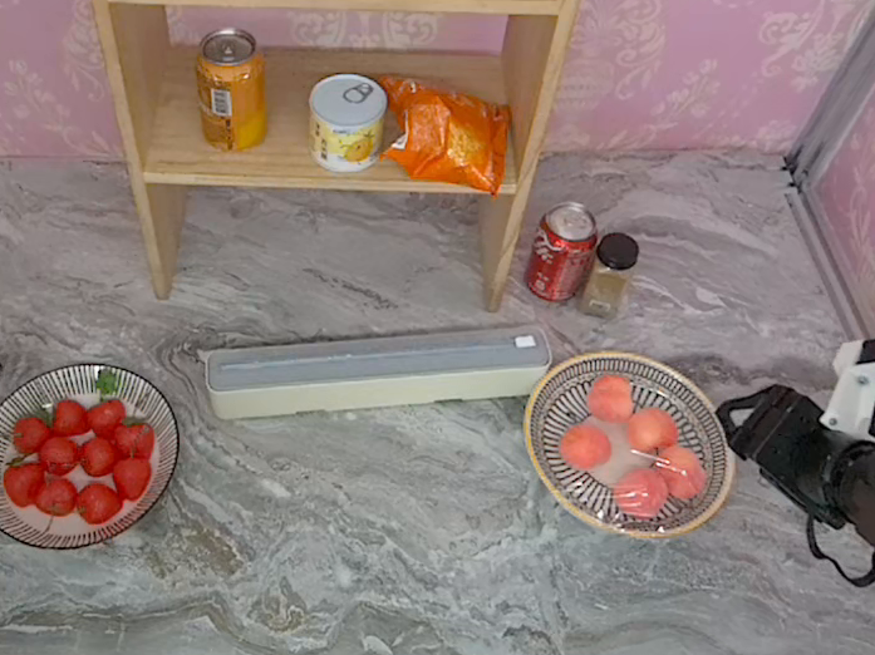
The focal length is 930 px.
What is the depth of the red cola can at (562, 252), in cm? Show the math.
Endpoints: (545, 301), (578, 204)
Real span ≈ 12.2 cm
Apparent span = √((578 − 545)² + (301 − 204)²) = 102 px
Distance = focal length × real span / apparent span = 930 × 12.2 / 102 = 111.2 cm
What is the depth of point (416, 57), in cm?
111.4
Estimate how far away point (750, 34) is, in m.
1.11
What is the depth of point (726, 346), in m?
1.05
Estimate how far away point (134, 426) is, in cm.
94.6
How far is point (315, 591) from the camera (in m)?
0.88
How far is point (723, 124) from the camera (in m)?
1.23
